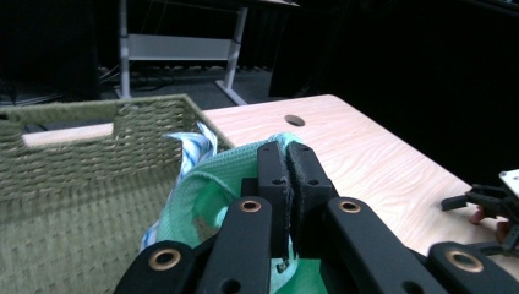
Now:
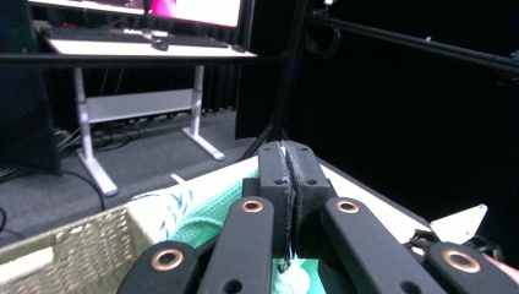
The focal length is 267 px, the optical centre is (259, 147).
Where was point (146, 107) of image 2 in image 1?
[183, 52]
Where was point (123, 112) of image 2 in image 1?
[160, 53]
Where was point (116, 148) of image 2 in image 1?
[151, 91]
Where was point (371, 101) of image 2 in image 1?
[422, 69]
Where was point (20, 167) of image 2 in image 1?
[64, 92]
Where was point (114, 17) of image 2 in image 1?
out of view
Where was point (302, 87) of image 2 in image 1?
[347, 49]
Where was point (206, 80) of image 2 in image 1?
[246, 31]
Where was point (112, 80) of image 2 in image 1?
[152, 21]
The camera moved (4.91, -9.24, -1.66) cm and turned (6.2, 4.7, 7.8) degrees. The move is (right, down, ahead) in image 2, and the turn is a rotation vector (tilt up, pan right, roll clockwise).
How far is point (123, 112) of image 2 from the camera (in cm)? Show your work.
Same point in image 1: (160, 53)
Lens distortion: small
Corrected for the turn = (160, 53) rotated by (-6.2, -4.7, -7.8) degrees = (127, 97)
Disparity in y = 97 - 112 = -15 px
Pixels from centre = 97 - 147 = -50 px
Depth = (focal length × move down - pixels from centre × move ahead) / disparity = (267 × (-9.24) - (-50) × (-1.66)) / (-15) = (-2467.08 - 83) / (-15) = -2550.08 / (-15) = 170.0 cm
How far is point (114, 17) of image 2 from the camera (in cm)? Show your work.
Same point in image 1: out of view, so can't triangulate
Depth ≈ 156.1 cm
